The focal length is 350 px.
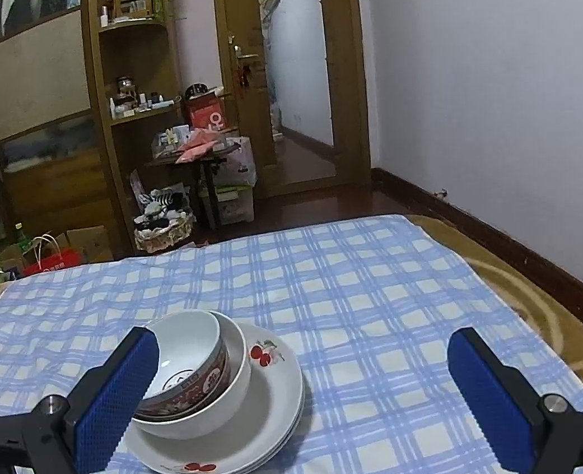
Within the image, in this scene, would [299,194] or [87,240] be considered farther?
[299,194]

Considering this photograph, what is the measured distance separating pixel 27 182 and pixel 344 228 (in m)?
1.622

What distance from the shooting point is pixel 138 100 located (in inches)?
58.89

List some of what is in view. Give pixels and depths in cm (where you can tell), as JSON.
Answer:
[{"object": "wooden wardrobe", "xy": [25, 83], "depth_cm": 112.3}, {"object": "top bowl", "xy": [192, 362]}, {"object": "plain white bowl", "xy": [232, 385], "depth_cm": 24.5}, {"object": "door", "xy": [293, 66], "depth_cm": 201.6}, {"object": "blue-and-white checked cloth", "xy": [360, 306], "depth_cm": 42.7}]

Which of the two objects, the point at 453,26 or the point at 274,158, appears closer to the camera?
the point at 453,26

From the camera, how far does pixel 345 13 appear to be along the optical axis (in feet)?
6.165

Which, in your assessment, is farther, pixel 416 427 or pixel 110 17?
pixel 110 17

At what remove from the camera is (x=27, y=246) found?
45.35 inches

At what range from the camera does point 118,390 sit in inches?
3.08

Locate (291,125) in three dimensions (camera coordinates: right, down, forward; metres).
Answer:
(-0.003, -0.730, 2.182)

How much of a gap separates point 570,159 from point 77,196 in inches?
80.55

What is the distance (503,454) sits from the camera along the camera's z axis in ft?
0.199

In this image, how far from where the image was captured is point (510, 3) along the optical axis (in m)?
0.864

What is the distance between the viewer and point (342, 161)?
228.3 centimetres

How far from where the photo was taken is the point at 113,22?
1.150 metres

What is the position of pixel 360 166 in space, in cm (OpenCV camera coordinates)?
(47.4, -48.5, 232.1)

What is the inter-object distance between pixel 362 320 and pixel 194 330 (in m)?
0.202

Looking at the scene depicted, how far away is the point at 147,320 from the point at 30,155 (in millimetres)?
1516
